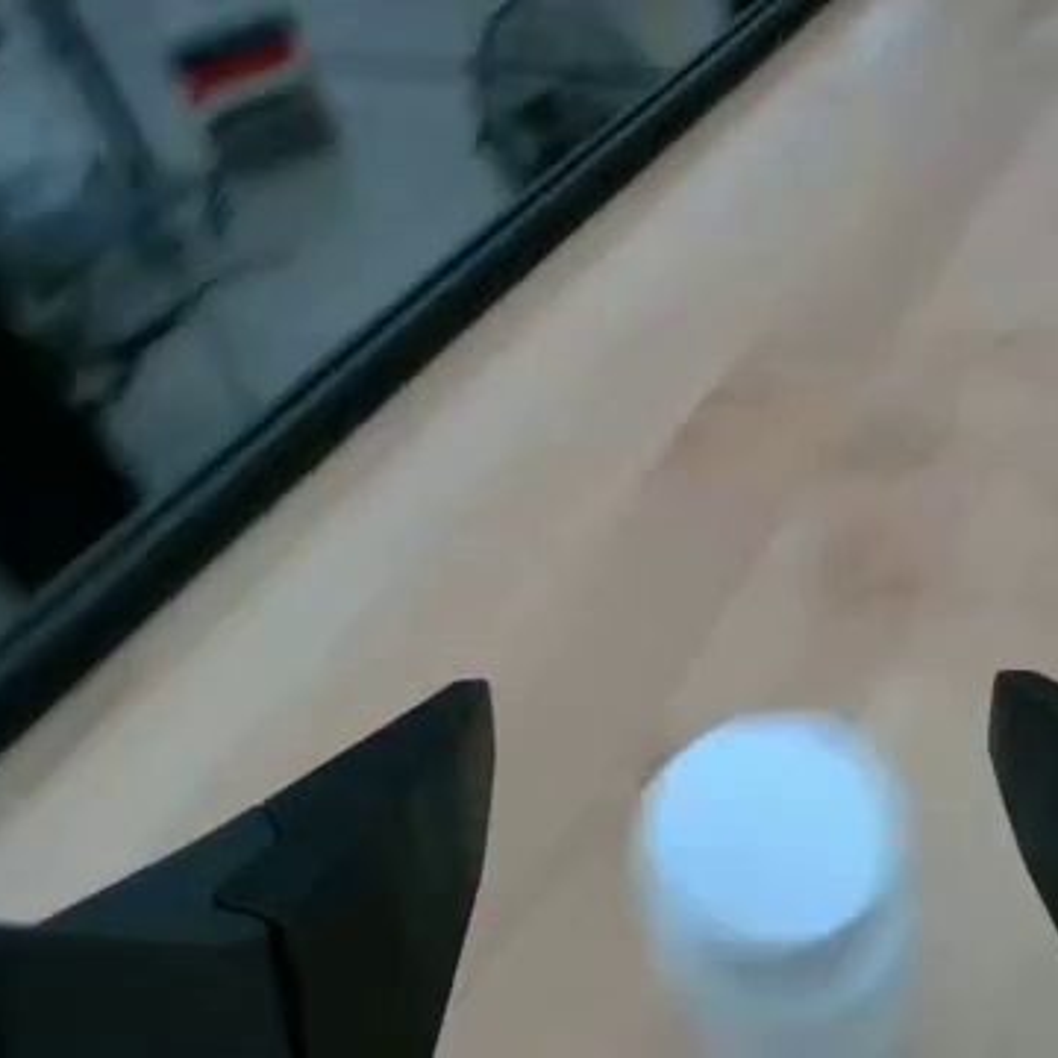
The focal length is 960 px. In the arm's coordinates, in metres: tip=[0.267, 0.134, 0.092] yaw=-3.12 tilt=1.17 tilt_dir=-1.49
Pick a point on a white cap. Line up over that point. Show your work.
White cap: pixel (774, 833)
Where the gripper would land: (759, 853)
Error right in the image ≈ 0.002 m
Error up in the image ≈ 0.003 m
Image right, in the arm's axes = (cos(yaw), sin(yaw)) = (cos(-3.12), sin(-3.12)) = (-1.000, -0.022)
Image up, in the arm's axes = (-sin(yaw), cos(yaw)) = (0.022, -1.000)
Move = error right × image right + error up × image up = 0.002 × (-1.000, -0.022) + 0.003 × (0.022, -1.000) = (-0.002, -0.003) m
Target = tip + move = (0.267, 0.134) + (-0.002, -0.003) = (0.265, 0.131) m
Length of the move = √((-0.002)² + (-0.003)²) = 0.004 m
Already lined up (within 0.02 m)? 0.004 < 0.02, so yes
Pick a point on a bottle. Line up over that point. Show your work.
Bottle: pixel (774, 891)
Where the gripper would land: (759, 853)
Error right in the image ≈ 0.002 m
Error up in the image ≈ -0.006 m
Image right, in the arm's axes = (cos(yaw), sin(yaw)) = (cos(-3.12), sin(-3.12)) = (-1.000, -0.022)
Image up, in the arm's axes = (-sin(yaw), cos(yaw)) = (0.022, -1.000)
Move = error right × image right + error up × image up = 0.002 × (-1.000, -0.022) + (-0.006) × (0.022, -1.000) = (-0.002, 0.006) m
Target = tip + move = (0.267, 0.134) + (-0.002, 0.006) = (0.265, 0.140) m
Length of the move = √((-0.002)² + 0.006²) = 0.006 m
Already lined up (within 0.02 m)? 0.006 < 0.02, so yes
